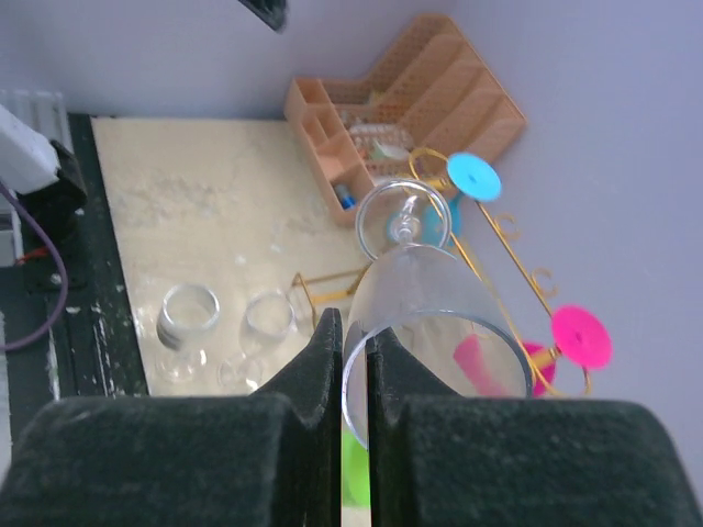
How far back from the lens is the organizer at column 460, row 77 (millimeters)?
877 mm
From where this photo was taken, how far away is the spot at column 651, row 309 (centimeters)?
69 cm
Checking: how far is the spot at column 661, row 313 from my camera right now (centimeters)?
68 cm
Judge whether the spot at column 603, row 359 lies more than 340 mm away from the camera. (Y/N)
Y
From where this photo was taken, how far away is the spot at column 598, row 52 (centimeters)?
70 cm
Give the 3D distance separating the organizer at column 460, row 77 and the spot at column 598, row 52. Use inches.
10 in
